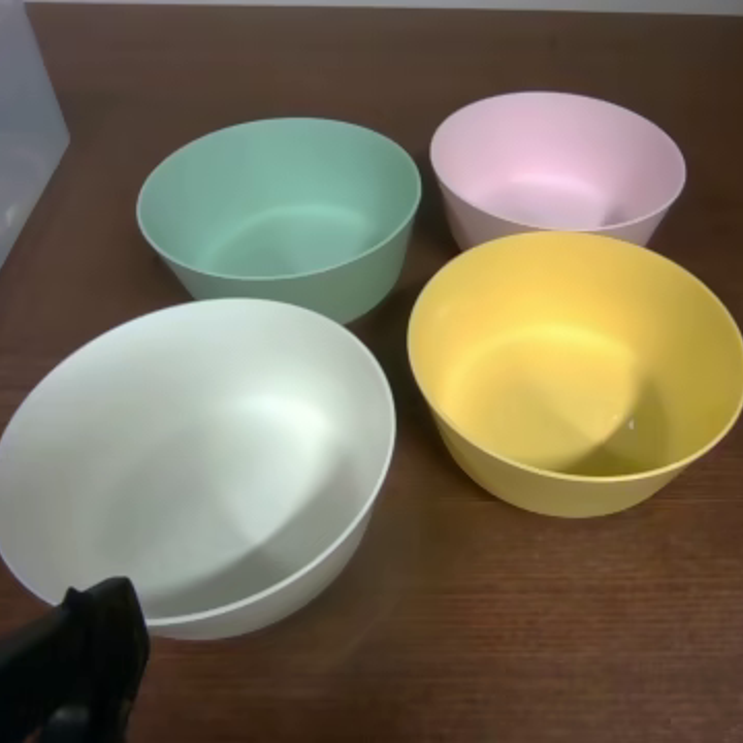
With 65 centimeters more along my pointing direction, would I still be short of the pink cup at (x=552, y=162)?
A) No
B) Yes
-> A)
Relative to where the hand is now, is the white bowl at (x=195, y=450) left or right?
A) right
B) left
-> B)
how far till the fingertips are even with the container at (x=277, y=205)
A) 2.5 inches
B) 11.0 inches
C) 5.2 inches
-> B)
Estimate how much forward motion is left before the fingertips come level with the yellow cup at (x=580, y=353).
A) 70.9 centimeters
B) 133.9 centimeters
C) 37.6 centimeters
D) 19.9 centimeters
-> D)
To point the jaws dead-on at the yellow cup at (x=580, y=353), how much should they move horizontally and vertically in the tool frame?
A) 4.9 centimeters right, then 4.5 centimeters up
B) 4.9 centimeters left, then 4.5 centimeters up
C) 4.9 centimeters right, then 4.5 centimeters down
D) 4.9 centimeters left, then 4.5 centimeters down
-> C)
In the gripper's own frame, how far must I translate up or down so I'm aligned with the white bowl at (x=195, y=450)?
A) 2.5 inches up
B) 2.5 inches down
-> B)
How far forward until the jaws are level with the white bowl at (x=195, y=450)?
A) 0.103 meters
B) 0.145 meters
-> B)
